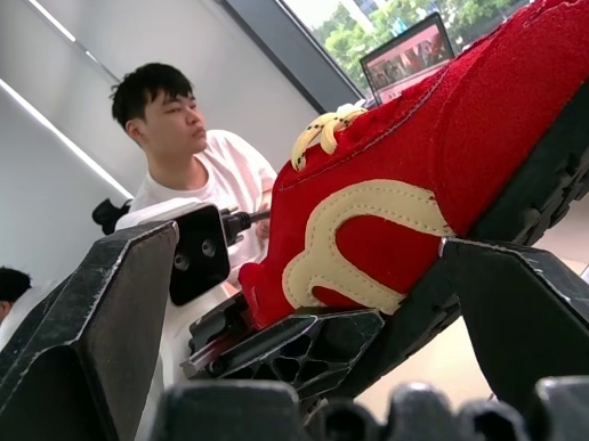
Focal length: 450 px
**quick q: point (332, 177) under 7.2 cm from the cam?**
No.

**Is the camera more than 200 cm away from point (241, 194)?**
No.

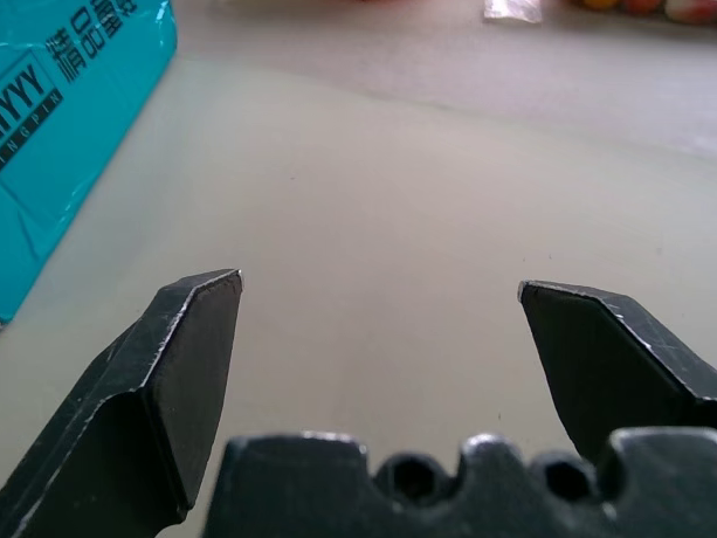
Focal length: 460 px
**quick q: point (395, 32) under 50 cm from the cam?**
Yes.

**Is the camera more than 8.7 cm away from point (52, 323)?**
Yes.

